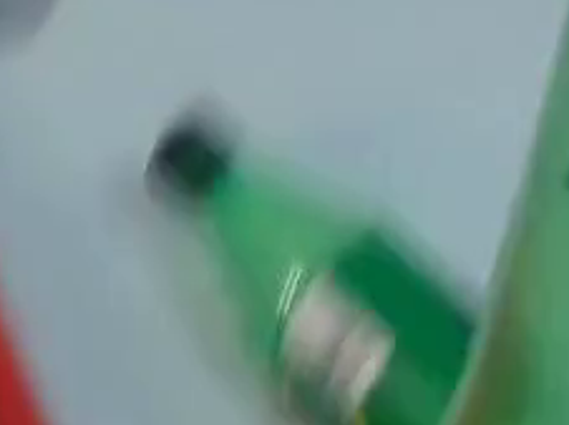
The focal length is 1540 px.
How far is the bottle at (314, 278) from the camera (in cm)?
52.5
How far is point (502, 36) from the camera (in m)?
0.691
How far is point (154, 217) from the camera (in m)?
0.573
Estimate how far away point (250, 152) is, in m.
0.607
